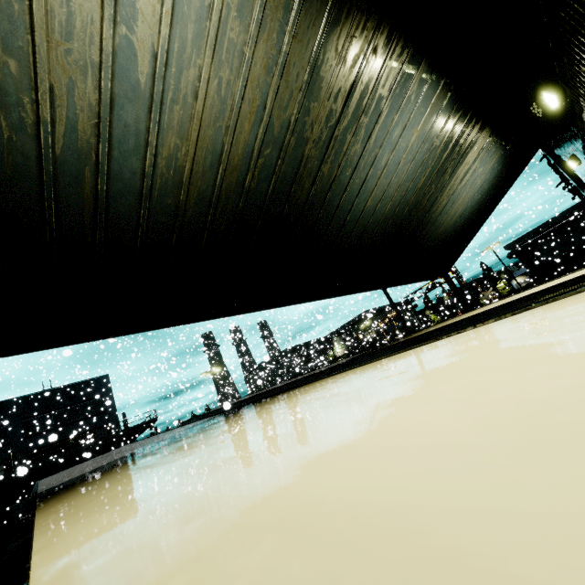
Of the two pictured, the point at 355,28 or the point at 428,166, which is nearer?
the point at 355,28

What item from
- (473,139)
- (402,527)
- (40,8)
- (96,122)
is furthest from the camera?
(473,139)

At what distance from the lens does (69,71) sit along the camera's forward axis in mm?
2672

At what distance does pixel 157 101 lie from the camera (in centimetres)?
321

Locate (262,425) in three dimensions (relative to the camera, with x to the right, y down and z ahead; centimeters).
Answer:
(-16, 73, 160)

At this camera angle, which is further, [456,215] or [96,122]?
[456,215]

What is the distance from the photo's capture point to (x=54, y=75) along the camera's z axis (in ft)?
8.63

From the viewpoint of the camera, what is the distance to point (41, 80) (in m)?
2.61

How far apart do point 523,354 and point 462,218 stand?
12.2 meters

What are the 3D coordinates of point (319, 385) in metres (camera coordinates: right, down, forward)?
(0.26, 0.90, 2.82)

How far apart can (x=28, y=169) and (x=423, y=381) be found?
3924 mm

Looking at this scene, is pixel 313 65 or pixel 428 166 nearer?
pixel 313 65

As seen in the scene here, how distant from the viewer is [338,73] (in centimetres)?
433

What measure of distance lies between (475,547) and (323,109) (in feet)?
17.3

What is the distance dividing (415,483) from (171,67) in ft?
13.3

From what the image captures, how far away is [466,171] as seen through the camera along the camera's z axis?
8.92 m

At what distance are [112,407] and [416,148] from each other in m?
39.7

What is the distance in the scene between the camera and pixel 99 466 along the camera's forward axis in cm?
400

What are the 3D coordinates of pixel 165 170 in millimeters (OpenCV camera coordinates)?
(-1597, -1539, 3689)

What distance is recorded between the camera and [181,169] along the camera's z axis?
380 centimetres

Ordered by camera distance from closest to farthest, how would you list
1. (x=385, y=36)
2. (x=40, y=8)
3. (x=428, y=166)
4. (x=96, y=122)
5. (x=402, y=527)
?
(x=402, y=527) → (x=40, y=8) → (x=96, y=122) → (x=385, y=36) → (x=428, y=166)

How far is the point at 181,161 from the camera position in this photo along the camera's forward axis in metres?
3.74

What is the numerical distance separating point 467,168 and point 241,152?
7825 mm
